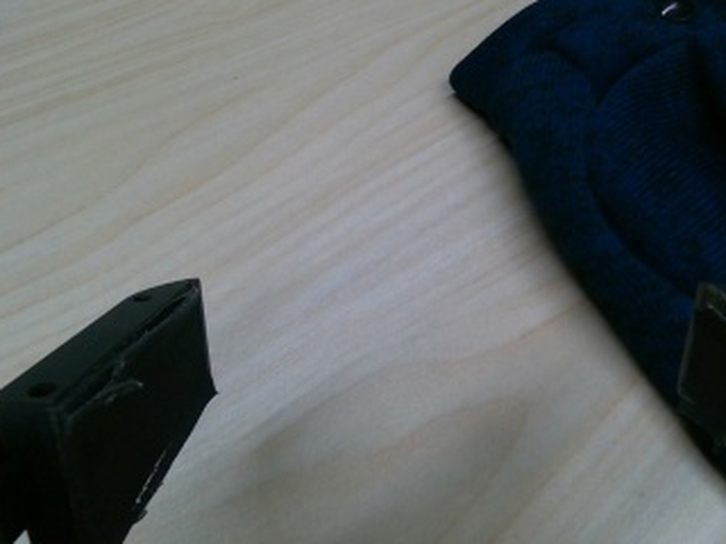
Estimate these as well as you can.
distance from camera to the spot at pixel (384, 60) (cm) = 19.0
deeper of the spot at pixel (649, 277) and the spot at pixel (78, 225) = spot at pixel (78, 225)
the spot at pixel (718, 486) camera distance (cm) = 11.5
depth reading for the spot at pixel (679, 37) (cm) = 15.1
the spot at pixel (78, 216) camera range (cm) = 15.3
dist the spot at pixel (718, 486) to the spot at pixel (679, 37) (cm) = 13.5
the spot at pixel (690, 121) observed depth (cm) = 14.4
